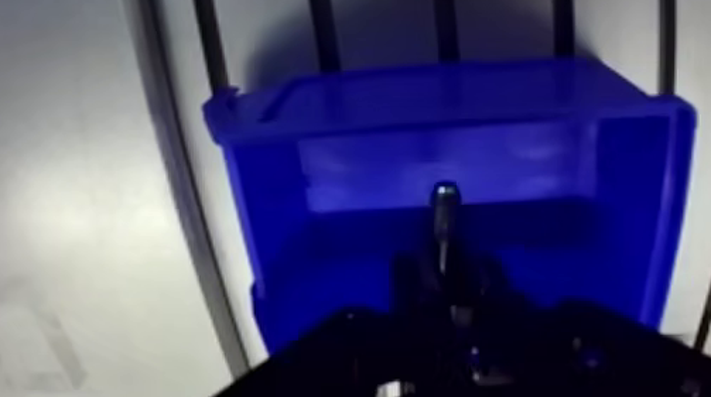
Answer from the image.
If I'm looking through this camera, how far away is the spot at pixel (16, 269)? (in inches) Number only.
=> 11.0
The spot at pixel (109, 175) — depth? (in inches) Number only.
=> 9.6
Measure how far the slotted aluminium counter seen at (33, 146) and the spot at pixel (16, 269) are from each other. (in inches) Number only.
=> 3.5
